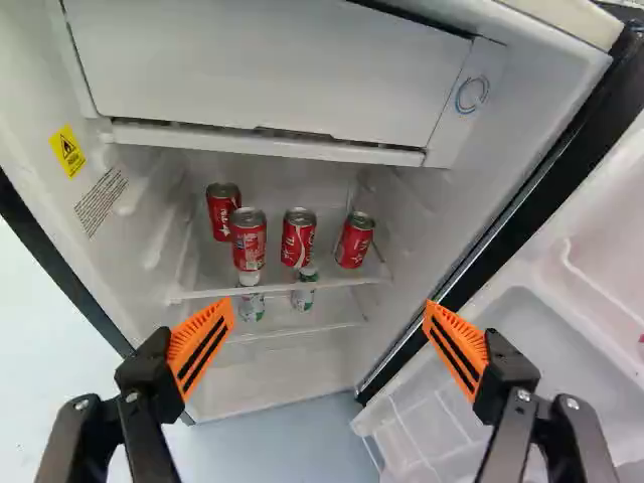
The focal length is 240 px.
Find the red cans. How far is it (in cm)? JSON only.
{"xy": [299, 240], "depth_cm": 41.2}
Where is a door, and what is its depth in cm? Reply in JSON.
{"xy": [564, 317], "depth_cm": 19.3}
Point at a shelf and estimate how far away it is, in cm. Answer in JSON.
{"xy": [206, 294], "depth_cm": 38.8}
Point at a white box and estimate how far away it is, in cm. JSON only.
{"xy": [263, 70], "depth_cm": 20.0}
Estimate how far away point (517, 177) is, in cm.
25.0
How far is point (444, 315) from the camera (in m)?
0.158
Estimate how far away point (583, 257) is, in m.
0.199
